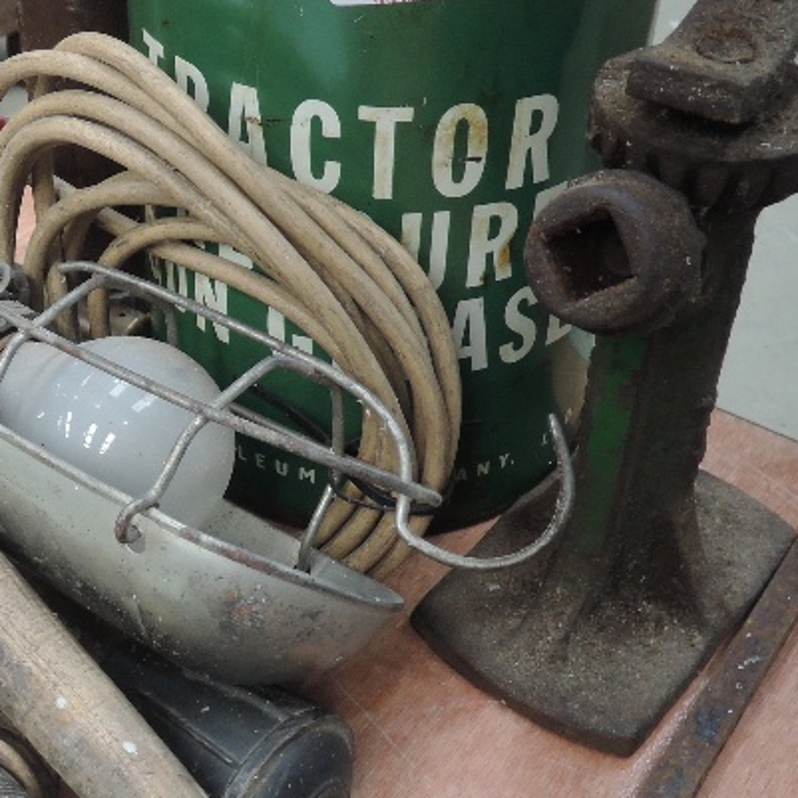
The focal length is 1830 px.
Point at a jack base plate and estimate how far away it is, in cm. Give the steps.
Pixel: (601, 615)
Edges: (446, 659), (793, 540)
Apparent size = sqrt((793 - 446)**2 + (659 - 540)**2) = 367 px
True size ~ 12.7 cm
Depth = focal length * true size / apparent size = 1830 * 12.7 / 367 = 63.3 cm
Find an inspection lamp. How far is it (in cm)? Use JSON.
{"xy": [100, 442], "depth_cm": 57.7}
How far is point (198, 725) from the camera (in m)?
0.559
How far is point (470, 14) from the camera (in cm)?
56.0
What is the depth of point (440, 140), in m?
0.588
